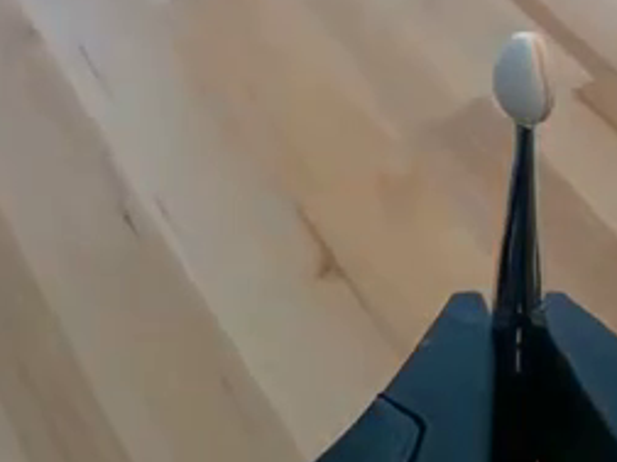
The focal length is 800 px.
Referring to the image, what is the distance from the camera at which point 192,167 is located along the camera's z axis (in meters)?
0.317

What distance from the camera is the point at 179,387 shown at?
0.899 feet

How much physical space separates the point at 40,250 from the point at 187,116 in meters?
0.074

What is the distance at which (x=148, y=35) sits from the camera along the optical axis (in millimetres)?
354

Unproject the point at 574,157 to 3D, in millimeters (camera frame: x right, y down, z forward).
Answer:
(102, -28, 297)

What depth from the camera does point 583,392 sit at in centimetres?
7.4

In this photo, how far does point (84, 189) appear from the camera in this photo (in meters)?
0.317

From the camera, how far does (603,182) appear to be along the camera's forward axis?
29.0 cm

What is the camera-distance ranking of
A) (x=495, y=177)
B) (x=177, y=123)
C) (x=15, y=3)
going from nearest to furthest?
1. (x=495, y=177)
2. (x=177, y=123)
3. (x=15, y=3)

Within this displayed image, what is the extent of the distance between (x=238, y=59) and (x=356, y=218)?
9.3cm

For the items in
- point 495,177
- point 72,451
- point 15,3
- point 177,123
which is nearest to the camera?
point 72,451

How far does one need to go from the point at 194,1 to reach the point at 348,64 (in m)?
0.079

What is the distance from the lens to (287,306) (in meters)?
0.283

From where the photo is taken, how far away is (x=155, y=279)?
29.4 cm

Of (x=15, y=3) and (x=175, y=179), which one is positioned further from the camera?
(x=15, y=3)

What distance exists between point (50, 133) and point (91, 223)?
1.89 inches

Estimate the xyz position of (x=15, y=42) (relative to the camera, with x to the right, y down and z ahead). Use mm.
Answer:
(-121, -80, 360)

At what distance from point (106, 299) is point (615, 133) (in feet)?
0.652

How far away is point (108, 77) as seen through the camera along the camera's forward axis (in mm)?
344

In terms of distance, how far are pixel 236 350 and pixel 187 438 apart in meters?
0.032

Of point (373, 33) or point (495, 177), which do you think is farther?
point (373, 33)

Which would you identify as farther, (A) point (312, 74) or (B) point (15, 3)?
(B) point (15, 3)

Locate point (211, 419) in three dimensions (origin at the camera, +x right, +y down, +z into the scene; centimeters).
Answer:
(-3.0, 6.0, 26.7)
